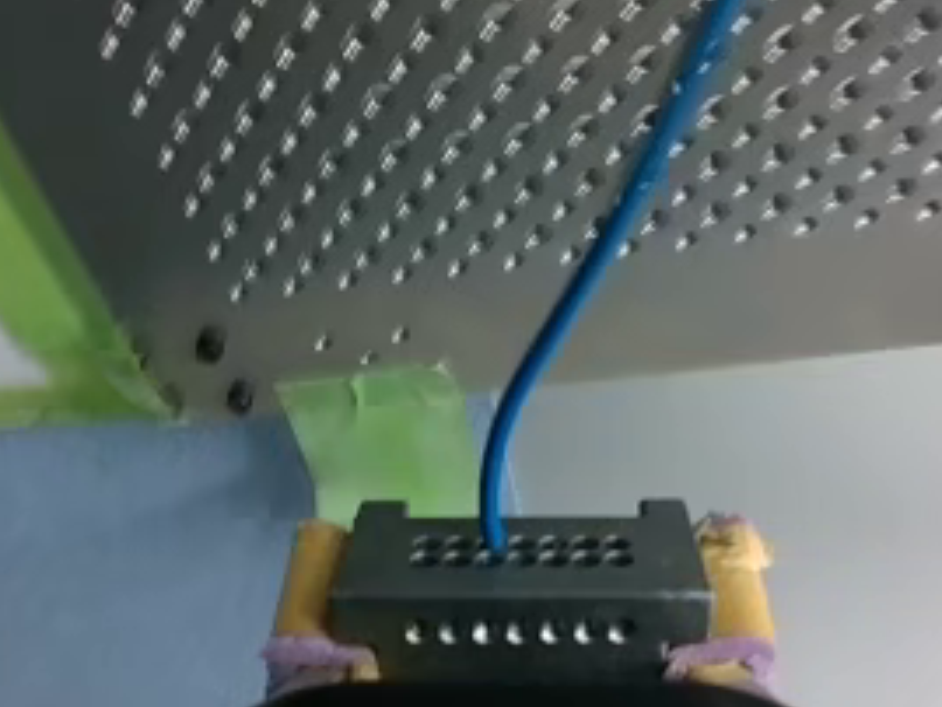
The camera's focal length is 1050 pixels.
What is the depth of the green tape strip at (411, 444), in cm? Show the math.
Actual size ≈ 6.8 cm
Endpoints: (305, 459), (472, 436)
Size in pixels = √((472 − 305)² + (459 − 436)²) = 169 px
Distance = focal length × actual size / size in pixels = 1050 × 6.8 / 169 = 42.2 cm
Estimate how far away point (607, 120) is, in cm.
32.6
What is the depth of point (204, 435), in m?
0.436
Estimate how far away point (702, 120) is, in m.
0.329
